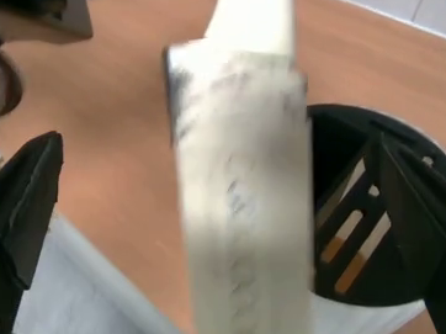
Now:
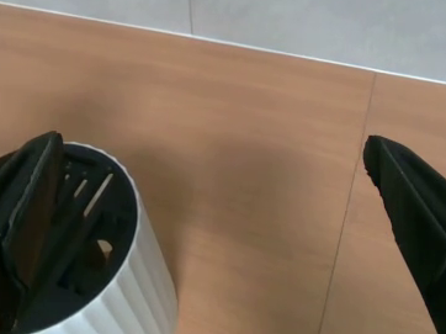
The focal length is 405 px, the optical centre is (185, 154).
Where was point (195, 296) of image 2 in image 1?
hidden
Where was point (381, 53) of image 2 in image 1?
out of view
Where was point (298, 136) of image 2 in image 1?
out of view
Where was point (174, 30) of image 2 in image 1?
[397, 10]
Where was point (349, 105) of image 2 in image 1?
out of view
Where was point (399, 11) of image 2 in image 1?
out of view
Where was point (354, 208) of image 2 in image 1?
out of view
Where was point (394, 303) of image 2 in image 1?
out of view
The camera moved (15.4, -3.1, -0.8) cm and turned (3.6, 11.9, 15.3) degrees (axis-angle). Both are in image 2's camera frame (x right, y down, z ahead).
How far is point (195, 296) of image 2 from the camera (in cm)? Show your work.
In image 1: hidden, so can't triangulate
Estimated depth ≈ 44.4 cm
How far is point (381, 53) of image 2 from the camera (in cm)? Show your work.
In image 1: out of view, so can't triangulate
Estimated depth ≈ 59.1 cm
